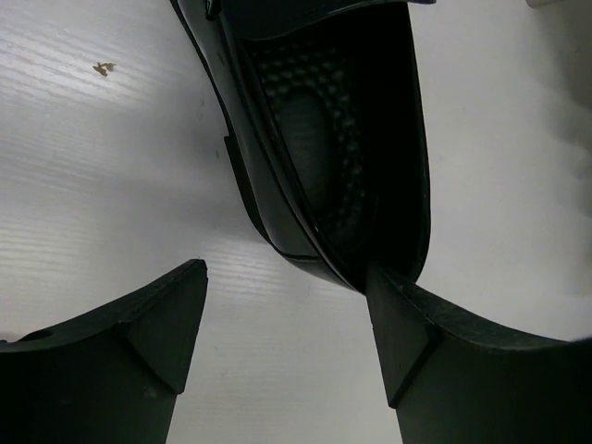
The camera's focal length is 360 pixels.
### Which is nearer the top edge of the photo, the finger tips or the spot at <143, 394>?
The finger tips are closer to the top edge than the spot at <143, 394>.

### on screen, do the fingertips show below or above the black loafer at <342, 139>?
In the image, the fingertips are below the black loafer at <342, 139>.

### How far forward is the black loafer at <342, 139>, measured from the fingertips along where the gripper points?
Close to 8.0 centimetres.

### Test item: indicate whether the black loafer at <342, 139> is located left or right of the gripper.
Pretty sure it's right.

